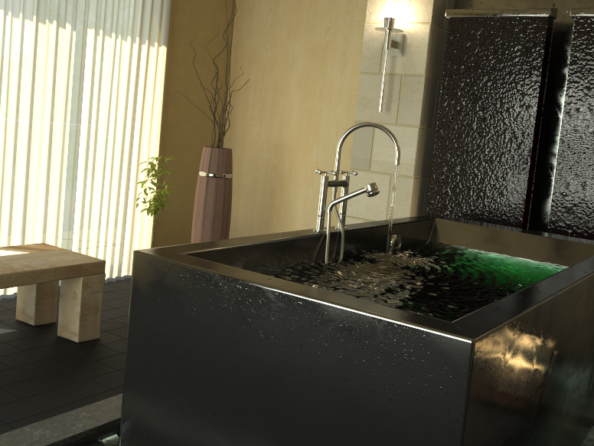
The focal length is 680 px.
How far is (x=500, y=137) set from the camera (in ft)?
12.4

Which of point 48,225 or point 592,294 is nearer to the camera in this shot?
point 592,294

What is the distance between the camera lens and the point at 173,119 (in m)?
4.95

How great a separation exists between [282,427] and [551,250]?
1957mm

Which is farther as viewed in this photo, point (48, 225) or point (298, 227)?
point (298, 227)

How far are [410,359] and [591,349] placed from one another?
135cm

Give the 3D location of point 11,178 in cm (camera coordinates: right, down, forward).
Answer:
(-164, -26, 399)

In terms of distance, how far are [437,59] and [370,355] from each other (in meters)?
2.94

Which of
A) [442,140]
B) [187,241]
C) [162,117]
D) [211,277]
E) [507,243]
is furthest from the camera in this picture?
[187,241]

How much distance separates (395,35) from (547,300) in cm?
261

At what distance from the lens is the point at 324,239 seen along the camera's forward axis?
2.72 m

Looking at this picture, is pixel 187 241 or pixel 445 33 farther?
pixel 187 241

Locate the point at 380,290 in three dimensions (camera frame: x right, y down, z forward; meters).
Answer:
(0.28, 0.23, 2.31)

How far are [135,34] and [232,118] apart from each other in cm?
111

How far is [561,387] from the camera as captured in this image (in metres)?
2.21

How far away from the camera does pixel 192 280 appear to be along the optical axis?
6.27ft

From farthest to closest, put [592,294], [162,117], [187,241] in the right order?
[187,241], [162,117], [592,294]

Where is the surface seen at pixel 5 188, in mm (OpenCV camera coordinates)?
(-1656, -196, 3952)

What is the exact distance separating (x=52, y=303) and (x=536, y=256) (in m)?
2.49

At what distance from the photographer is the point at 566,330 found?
2153 mm

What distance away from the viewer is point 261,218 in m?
5.24

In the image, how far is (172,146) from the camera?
4993 mm

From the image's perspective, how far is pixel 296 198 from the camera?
5032 millimetres
